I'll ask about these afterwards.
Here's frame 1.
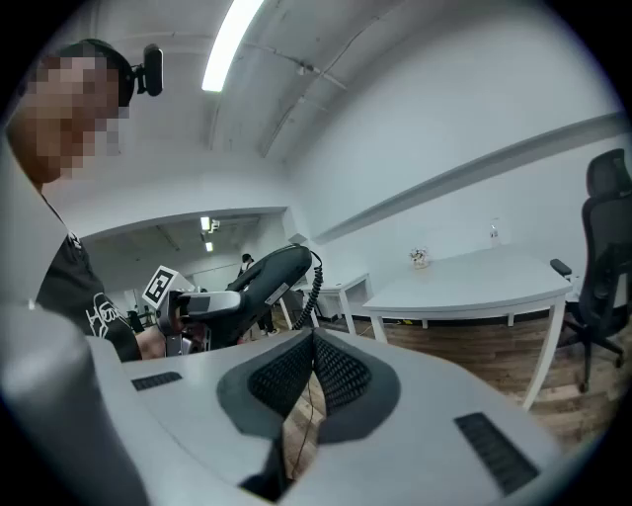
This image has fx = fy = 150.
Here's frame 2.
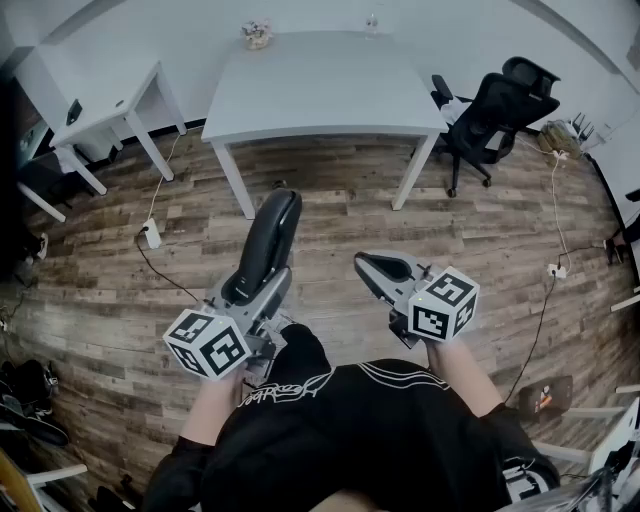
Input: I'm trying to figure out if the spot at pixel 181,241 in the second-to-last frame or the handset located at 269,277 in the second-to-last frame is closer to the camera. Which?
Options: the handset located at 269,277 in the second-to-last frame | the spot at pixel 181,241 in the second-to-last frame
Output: the handset located at 269,277 in the second-to-last frame
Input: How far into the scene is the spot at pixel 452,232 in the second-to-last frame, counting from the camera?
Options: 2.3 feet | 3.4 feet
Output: 3.4 feet
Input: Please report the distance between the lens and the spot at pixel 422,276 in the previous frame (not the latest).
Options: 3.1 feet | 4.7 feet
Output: 3.1 feet
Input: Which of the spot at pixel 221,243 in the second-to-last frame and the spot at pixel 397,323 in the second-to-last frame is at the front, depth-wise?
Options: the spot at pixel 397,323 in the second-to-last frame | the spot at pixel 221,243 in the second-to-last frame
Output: the spot at pixel 397,323 in the second-to-last frame
